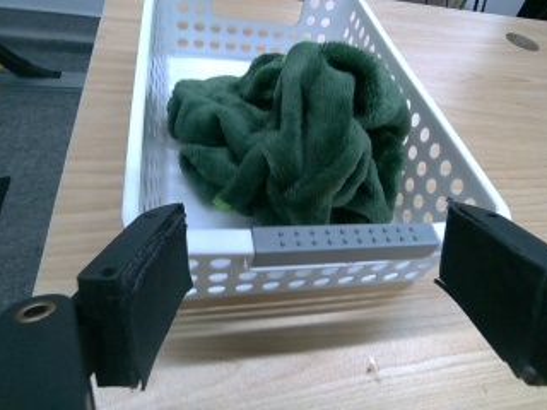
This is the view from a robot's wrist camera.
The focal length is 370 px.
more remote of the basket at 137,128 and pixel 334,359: Pixel 334,359.
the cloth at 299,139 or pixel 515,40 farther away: Pixel 515,40.
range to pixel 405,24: 47.9 centimeters.
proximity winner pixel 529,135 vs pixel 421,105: Pixel 421,105.
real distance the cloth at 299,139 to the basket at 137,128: 7.5 centimeters.
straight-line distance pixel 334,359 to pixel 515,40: 55.2 centimeters.
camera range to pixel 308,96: 17.7 centimeters.
